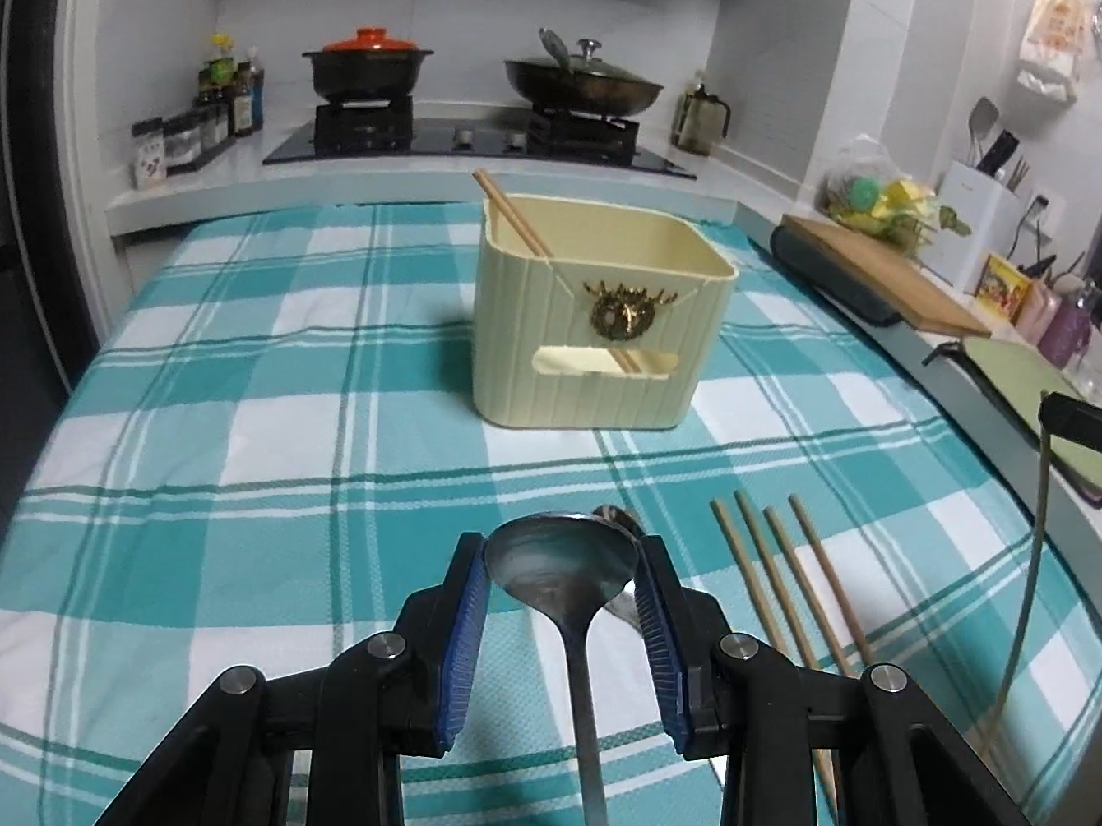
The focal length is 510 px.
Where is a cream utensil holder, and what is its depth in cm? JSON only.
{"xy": [633, 279], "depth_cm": 27.8}
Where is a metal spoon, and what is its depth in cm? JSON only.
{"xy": [564, 565], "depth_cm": 12.0}
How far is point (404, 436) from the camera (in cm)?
31.7
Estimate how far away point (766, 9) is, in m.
0.82
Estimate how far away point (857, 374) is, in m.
0.48
